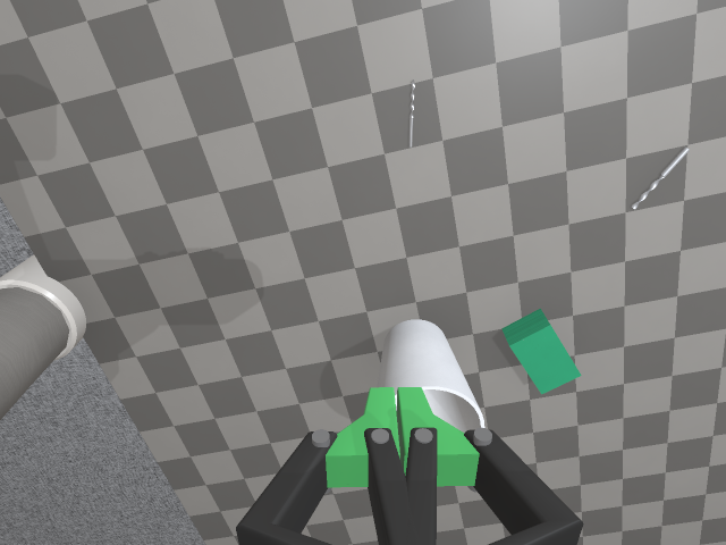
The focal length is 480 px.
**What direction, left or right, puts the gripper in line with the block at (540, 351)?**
Right

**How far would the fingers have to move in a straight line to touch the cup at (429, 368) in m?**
0.242 meters

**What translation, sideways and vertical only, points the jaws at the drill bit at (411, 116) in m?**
0.030 meters right, then 0.033 meters up

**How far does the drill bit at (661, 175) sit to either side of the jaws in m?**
0.236 meters right

